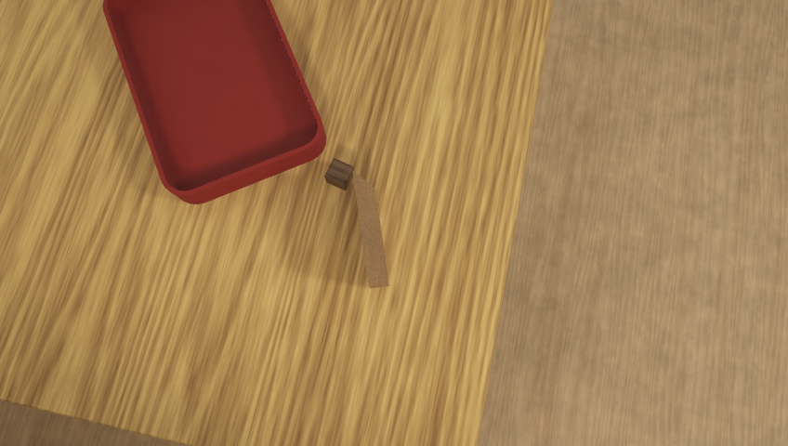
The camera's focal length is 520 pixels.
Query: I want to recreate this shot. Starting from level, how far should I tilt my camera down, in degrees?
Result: About 77 deg.
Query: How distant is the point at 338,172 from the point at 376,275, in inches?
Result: About 5 inches.
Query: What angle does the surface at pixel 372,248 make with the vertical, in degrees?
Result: About 16 deg.
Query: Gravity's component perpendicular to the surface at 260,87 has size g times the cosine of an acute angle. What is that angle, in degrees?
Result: About 0 deg.
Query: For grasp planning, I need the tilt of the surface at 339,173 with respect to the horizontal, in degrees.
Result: About 0 deg.
